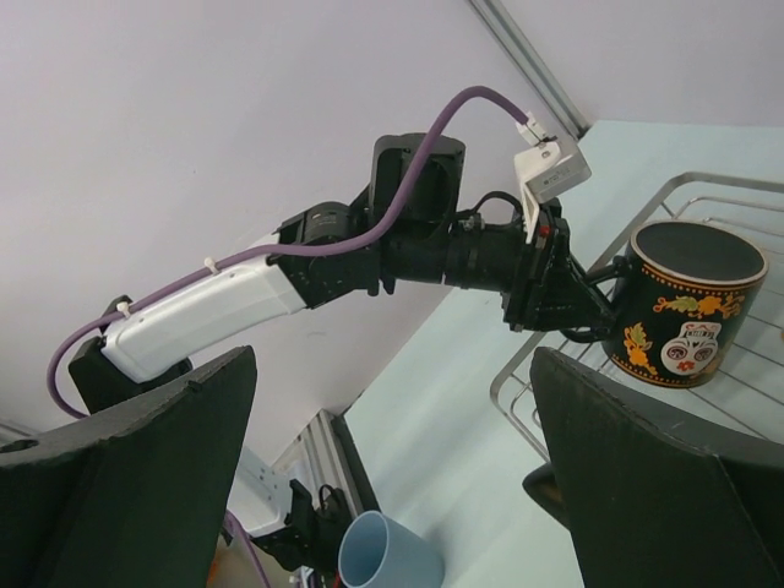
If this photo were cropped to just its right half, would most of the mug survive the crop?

yes

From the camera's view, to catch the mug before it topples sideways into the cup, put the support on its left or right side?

left

